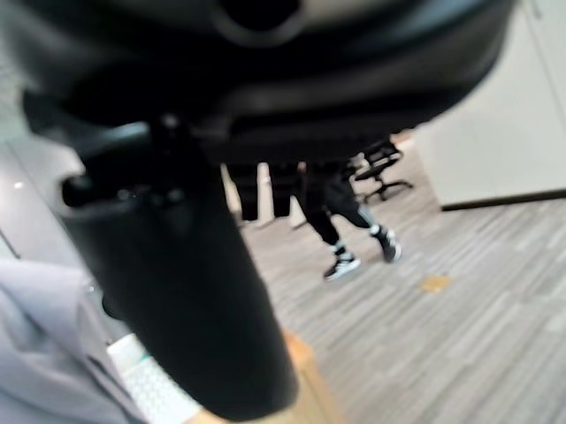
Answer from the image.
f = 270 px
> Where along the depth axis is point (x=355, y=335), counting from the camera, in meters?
1.238 meters
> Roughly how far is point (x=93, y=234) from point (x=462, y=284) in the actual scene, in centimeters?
147.6 centimeters
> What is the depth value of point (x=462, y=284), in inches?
48.2 inches
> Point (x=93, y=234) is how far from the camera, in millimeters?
60 millimeters
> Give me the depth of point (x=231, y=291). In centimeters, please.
7.6 centimeters
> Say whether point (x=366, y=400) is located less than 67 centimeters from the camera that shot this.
no
